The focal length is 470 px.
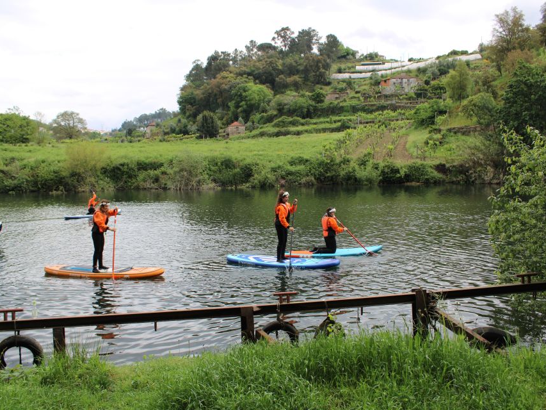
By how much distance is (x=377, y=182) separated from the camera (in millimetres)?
60218

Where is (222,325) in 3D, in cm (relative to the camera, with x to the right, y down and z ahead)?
(-118, 281, 1105)

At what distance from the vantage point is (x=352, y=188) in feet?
182

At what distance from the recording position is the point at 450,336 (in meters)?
9.90

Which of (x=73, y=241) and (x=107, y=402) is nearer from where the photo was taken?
(x=107, y=402)

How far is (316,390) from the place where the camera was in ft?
17.6

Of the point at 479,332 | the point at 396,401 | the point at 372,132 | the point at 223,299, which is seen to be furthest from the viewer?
the point at 372,132

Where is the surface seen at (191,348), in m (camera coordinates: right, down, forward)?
(-1.68, 2.93, 9.66)

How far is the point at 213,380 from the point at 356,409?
1638 mm

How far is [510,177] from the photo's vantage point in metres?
10.1

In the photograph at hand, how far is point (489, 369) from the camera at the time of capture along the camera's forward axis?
5.55 meters

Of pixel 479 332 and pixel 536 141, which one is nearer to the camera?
pixel 479 332

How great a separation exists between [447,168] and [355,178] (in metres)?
11.5

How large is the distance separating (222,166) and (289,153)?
33.6ft

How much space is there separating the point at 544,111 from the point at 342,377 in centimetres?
5429

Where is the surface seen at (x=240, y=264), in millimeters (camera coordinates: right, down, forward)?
(-1177, 2201, 17365)

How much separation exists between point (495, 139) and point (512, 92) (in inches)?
236

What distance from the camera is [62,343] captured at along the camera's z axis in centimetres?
701

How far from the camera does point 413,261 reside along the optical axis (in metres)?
17.6

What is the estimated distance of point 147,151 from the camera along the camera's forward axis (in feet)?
243

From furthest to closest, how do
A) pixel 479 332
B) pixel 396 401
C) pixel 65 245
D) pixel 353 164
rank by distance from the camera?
pixel 353 164, pixel 65 245, pixel 479 332, pixel 396 401

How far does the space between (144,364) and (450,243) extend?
16.4 metres

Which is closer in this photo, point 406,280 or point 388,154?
point 406,280
